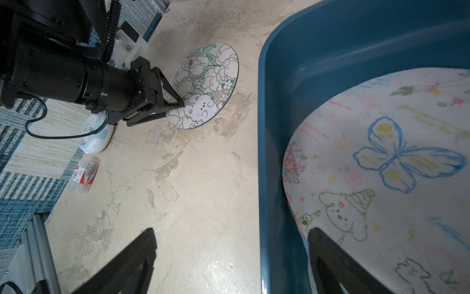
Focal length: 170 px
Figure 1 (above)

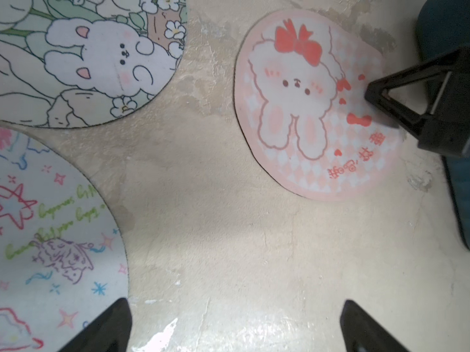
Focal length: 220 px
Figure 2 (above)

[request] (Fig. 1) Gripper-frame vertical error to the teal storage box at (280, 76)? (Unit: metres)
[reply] 0.067 m up.
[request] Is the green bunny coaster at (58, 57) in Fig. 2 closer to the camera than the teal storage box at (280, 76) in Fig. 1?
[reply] Yep.
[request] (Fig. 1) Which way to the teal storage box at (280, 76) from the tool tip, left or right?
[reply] Right.
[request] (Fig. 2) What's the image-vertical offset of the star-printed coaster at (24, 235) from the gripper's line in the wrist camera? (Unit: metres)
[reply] 0.009 m up.
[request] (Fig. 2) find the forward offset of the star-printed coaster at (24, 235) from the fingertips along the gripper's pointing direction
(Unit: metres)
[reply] 0.038 m.
